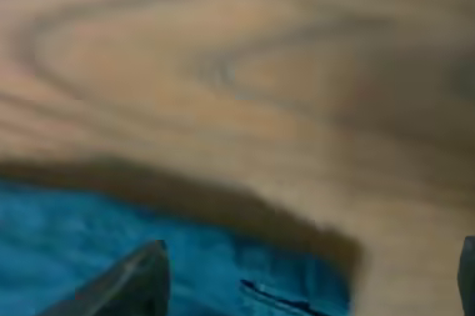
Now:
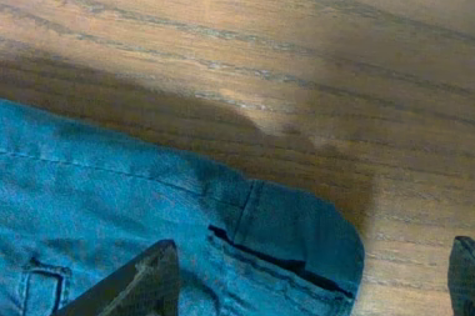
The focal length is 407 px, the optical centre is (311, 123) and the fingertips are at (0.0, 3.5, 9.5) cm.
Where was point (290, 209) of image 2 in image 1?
[298, 266]
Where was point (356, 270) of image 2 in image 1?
[346, 308]
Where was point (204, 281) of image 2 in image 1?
out of view
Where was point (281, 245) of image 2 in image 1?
[293, 291]
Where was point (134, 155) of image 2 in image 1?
[188, 231]
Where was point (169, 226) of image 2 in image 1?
[213, 282]
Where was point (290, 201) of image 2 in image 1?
[298, 260]
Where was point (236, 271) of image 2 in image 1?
[261, 312]
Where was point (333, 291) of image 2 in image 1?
out of view
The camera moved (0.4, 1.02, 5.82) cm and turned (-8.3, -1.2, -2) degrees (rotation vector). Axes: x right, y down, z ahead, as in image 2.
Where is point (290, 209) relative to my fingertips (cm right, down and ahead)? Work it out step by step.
Same point in image 1: (298, 266)
Lens distortion: small, but there's too little parallax to triangulate reliably
Depth by eye ≈ 13.4 cm
Right of the camera = (x - centre x) · depth / focal length = (290 - 311) · 13.4 / 407 = -0.7 cm
Down from the camera = (y - centre y) · depth / focal length = (209 - 123) · 13.4 / 407 = 2.8 cm
From the fingertips = (right, down, depth) - fingertips = (-0.7, 2.8, 13.4) - (0.0, 3.5, 9.5) = (-0.7, -0.7, 3.9) cm
Would closing now pinch that exact spot? no
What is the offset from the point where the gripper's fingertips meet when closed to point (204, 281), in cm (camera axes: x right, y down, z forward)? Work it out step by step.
Same point in image 1: out of view, so can't triangulate
Depth by eye ≈ 13.6 cm
Right of the camera = (x - centre x) · depth / focal length = (204 - 311) · 13.6 / 407 = -3.6 cm
Down from the camera = (y - centre y) · depth / focal length = (281 - 123) · 13.6 / 407 = 5.3 cm
From the fingertips = (right, down, depth) - fingertips = (-3.6, 5.3, 13.6) - (0.0, 3.5, 9.5) = (-3.6, 1.8, 4.1) cm
Would closing now pinch that exact spot? no
